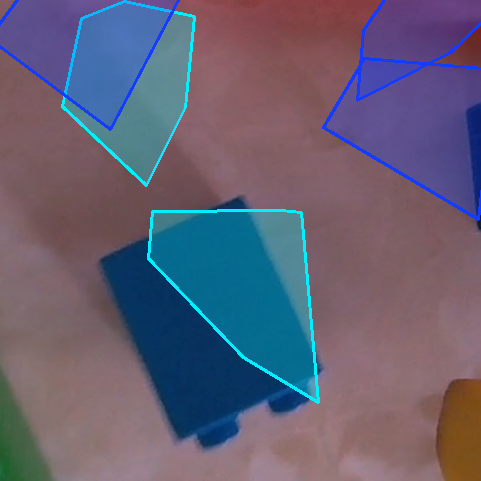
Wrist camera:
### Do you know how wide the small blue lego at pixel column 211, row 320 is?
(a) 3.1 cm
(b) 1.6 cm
a

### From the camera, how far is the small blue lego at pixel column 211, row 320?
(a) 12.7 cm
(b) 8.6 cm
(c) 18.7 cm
a

